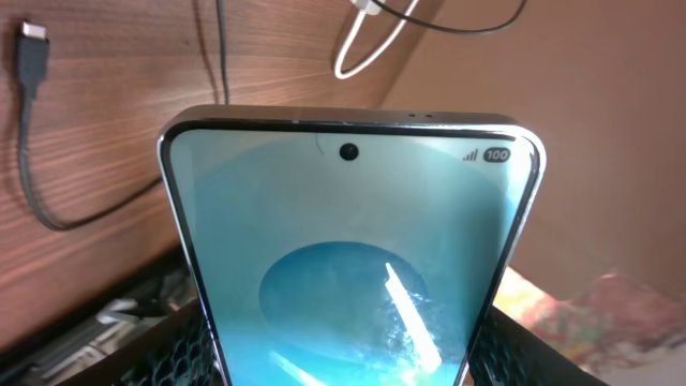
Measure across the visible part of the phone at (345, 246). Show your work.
Physical size ≈ 7.0 cm
Opposite edges: (183, 246), (513, 246)
Size in pixels = 513 - 183 = 330 px
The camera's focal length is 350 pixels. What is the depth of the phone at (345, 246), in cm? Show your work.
Distance = focal length · physical size / size in pixels = 350 · 7.0 / 330 = 7.4 cm
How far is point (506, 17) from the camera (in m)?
0.674
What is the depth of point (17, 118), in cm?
18.2
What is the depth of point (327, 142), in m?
0.062
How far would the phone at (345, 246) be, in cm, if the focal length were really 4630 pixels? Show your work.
Distance = focal length · physical size / size in pixels = 4630 · 7.0 / 330 = 98.2 cm
